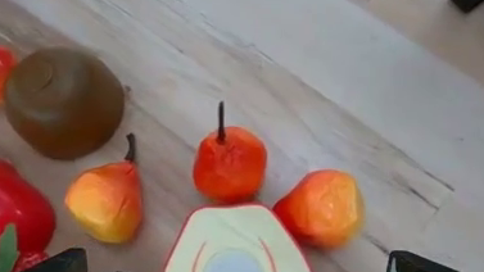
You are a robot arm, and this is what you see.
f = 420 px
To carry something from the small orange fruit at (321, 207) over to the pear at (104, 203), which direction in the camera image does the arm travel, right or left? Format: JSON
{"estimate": "left"}

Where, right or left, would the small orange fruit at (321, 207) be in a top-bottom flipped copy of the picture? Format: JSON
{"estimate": "right"}

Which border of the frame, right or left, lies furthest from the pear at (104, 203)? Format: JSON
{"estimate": "right"}

